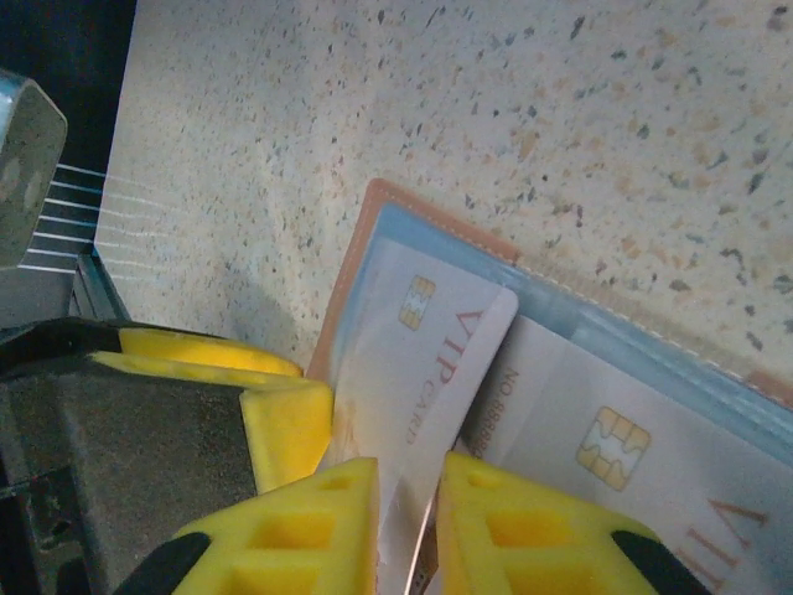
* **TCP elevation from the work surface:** 0.022m
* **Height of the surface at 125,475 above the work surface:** 0.061m
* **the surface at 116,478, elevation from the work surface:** 0.062m
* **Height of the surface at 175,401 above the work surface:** 0.054m
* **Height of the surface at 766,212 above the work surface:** 0.000m
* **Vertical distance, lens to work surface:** 0.088m
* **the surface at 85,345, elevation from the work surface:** 0.060m
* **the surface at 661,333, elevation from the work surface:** 0.000m
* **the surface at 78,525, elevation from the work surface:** 0.067m
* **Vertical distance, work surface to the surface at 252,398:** 0.038m
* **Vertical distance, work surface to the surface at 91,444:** 0.067m
